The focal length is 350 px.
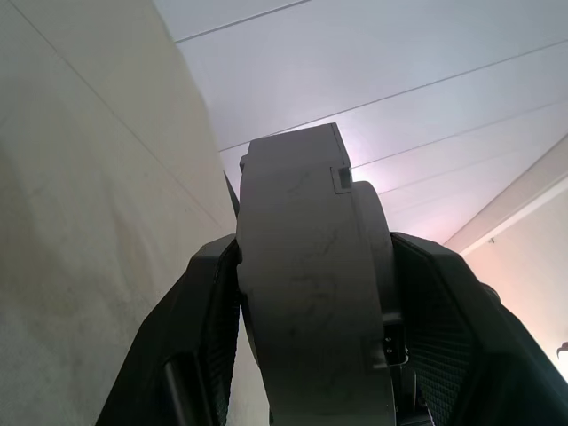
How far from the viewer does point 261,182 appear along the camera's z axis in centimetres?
9.6

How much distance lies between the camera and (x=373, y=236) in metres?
0.09

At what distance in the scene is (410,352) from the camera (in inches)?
3.28

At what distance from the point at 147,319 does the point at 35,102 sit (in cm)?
16.3

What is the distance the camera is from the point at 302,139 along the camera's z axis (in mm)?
114

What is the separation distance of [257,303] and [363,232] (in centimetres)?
2.9

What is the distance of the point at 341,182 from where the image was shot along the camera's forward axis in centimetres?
9.2

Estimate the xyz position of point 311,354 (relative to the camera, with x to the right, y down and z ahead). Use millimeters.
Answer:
(6, 31, 78)

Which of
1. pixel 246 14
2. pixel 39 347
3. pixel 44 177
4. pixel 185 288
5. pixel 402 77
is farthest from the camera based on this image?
pixel 402 77

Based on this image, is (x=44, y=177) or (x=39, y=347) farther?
(x=44, y=177)

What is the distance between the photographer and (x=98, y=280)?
6.82 inches

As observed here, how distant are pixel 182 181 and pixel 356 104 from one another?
63.8cm

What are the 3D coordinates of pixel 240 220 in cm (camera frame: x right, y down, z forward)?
(-1.1, 0.1, 8.9)

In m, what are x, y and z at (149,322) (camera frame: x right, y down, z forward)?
(-0.026, 0.021, 0.066)

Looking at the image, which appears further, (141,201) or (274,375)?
(141,201)

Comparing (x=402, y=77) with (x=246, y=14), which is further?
(x=402, y=77)

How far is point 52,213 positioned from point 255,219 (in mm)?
119

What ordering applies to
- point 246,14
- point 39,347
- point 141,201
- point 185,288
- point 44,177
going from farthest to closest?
point 246,14, point 141,201, point 44,177, point 39,347, point 185,288

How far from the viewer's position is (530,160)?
114.8cm

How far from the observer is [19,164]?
146 millimetres

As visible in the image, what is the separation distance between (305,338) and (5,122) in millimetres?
156

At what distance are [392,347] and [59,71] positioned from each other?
0.24 m

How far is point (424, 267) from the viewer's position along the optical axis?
2.99 inches
